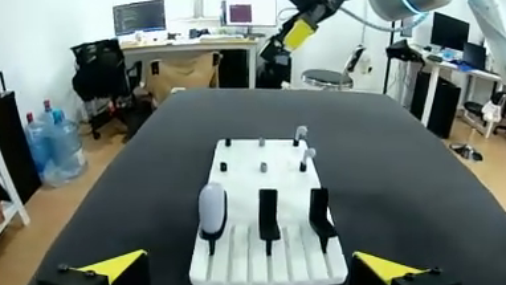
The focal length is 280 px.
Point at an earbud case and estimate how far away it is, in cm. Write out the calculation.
Location: (212, 208)
Edge pixels: (213, 182), (213, 239)
Span in the image = 239 − 182 = 57 px
Actual span ≈ 5.9 cm
Depth = focal length × actual span / span in the image = 280 × 5.9 / 57 = 29.0 cm
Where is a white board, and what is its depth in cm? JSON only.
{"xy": [233, 260], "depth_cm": 26.9}
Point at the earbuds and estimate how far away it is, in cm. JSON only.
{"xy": [301, 135], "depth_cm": 48.2}
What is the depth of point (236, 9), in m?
2.549
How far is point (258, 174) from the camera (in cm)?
41.1
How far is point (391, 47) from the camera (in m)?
2.093
